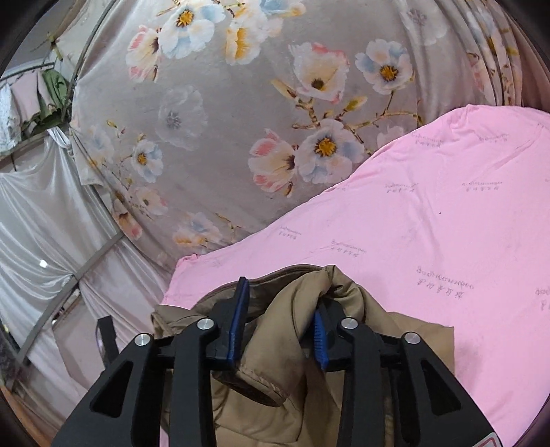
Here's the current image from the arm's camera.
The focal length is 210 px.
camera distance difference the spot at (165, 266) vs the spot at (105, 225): 20.5 cm
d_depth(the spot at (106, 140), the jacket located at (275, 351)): 52.1 cm
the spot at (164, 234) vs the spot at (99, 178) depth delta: 23.9 cm
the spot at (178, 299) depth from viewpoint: 77.3 cm
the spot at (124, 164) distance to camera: 67.9 cm
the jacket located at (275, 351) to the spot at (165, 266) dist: 104.2 cm
